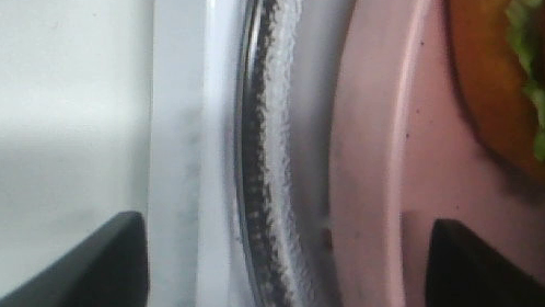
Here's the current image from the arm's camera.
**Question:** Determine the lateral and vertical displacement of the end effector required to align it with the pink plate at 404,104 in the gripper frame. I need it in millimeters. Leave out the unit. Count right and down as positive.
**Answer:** [19, -39]

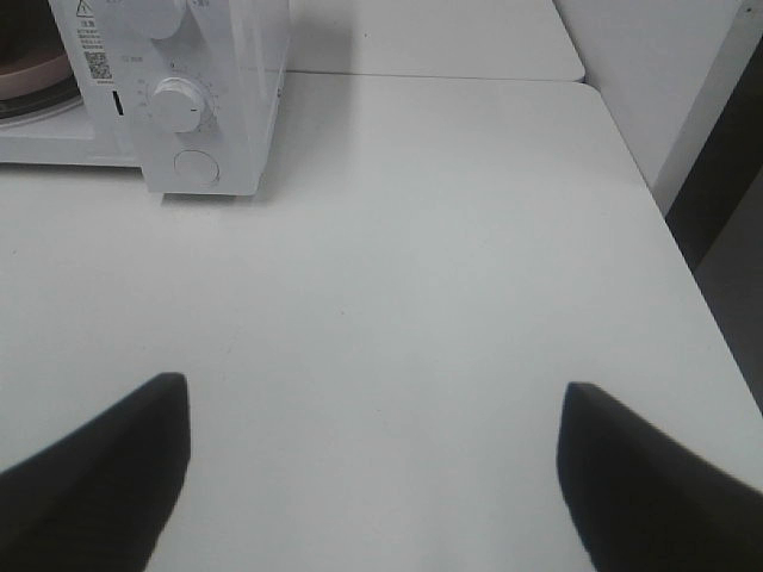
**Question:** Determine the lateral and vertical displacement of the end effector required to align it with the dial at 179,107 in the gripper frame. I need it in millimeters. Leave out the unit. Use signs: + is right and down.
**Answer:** [-140, -23]

